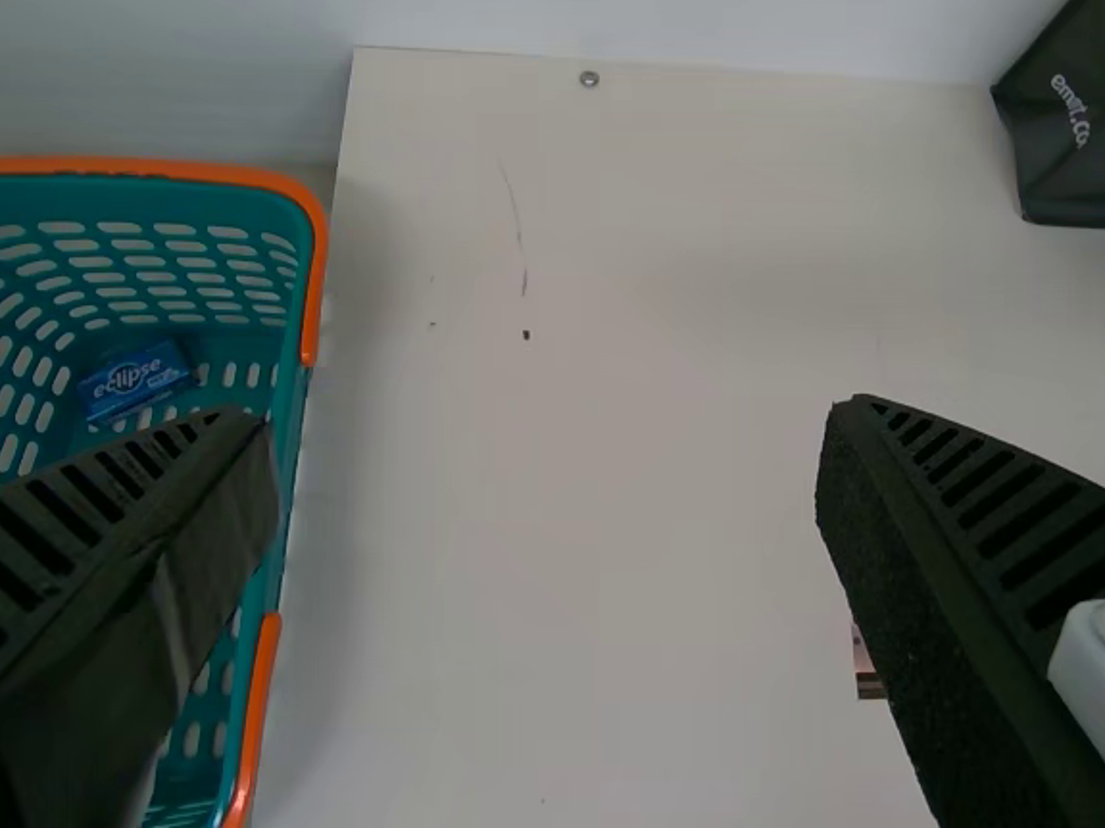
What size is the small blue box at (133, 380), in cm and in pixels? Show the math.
Physical span ≈ 7.7 cm
Edge pixels: (82, 403), (184, 358)
Span in pixels = sqrt((184 - 82)^2 + (403 - 358)^2) = 111 px
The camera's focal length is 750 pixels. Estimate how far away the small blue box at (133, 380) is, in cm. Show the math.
Distance from the camera = focal length * physical span / span in pixels = 750 * 7.7 / 111 = 52.0 cm
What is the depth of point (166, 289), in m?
0.533
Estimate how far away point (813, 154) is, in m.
0.562
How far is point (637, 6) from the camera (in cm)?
53.0
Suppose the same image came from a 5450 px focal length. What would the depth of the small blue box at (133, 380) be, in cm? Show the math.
Distance from the camera = focal length * physical span / span in pixels = 5450 * 7.7 / 111 = 378.1 cm
